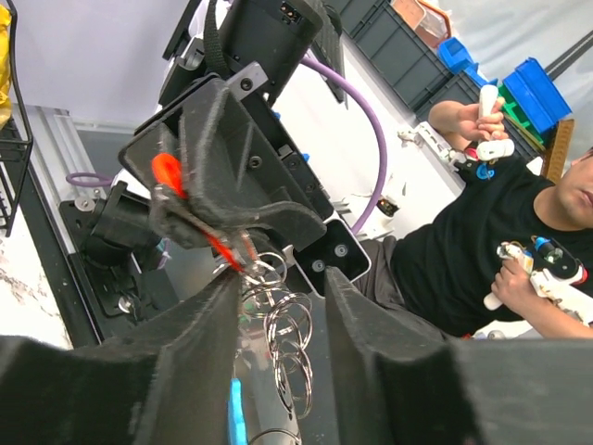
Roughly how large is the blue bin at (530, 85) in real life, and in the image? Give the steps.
Physical span ≈ 33.8 cm
Edges: (517, 67), (556, 124)
Apparent span = √((556 − 517)² + (124 − 67)²) = 69 px
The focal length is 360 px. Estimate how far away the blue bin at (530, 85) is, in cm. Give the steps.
Depth = focal length × physical span ÷ apparent span = 360 × 33.8 ÷ 69 = 176.3 cm
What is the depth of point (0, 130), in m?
0.41
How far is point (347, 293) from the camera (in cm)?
11.0
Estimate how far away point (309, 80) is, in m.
2.51
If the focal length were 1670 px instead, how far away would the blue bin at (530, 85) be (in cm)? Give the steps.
Depth = focal length × physical span ÷ apparent span = 1670 × 33.8 ÷ 69 = 818.1 cm
